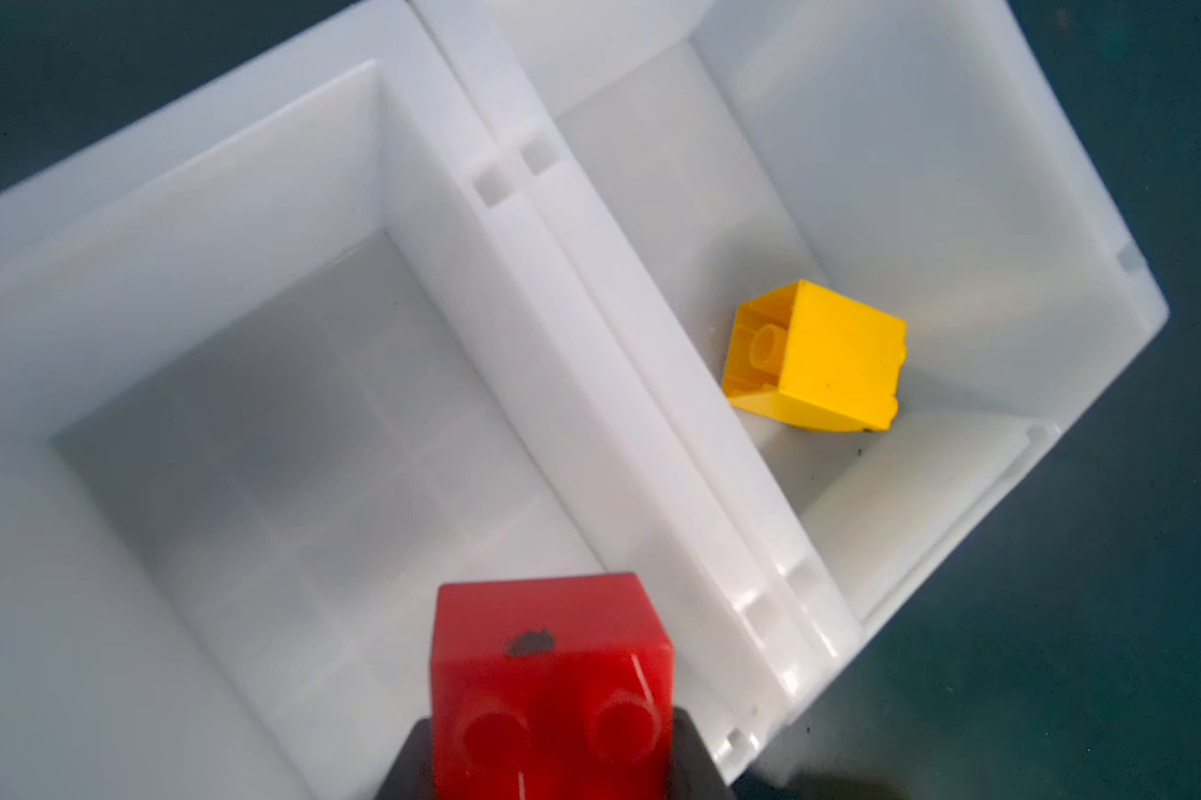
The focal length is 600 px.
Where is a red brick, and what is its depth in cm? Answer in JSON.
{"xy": [548, 695], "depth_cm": 7.3}
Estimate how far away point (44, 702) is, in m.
0.105
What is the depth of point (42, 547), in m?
0.126
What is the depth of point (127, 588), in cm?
14.5
